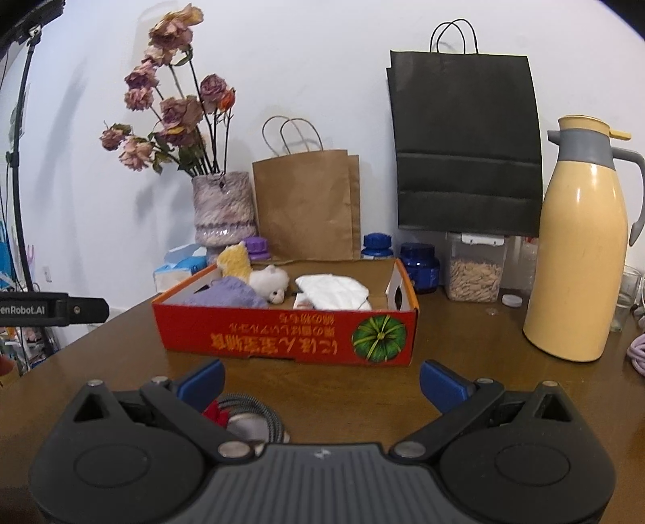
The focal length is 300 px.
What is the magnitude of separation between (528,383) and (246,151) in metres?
0.670

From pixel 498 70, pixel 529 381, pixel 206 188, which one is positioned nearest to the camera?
pixel 529 381

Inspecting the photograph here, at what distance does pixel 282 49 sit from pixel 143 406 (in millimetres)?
709

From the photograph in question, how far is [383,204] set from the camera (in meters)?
0.572

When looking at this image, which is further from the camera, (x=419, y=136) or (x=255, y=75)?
(x=255, y=75)

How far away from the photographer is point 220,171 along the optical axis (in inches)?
20.44

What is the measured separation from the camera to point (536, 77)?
37.4 centimetres

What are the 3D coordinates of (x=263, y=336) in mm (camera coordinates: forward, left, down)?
(328, 67, 51)

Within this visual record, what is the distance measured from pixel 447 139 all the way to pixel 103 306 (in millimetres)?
495

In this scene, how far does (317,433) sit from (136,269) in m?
0.854

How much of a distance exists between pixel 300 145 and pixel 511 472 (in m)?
0.635

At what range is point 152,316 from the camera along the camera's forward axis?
18.78 inches

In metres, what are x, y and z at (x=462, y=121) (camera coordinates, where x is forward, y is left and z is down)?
(0.385, -0.223, -0.271)

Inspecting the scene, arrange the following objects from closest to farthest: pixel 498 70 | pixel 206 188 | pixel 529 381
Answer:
pixel 529 381 < pixel 498 70 < pixel 206 188

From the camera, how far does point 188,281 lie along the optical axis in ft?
1.387

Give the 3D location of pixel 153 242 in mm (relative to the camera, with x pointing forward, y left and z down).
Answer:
(763, 494, -144)

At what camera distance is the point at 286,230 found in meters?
0.566

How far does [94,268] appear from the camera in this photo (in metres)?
0.890

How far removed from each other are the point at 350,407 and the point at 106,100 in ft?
3.711

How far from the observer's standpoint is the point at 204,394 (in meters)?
0.103

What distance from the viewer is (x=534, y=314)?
1.071ft

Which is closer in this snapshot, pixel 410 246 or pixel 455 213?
pixel 455 213
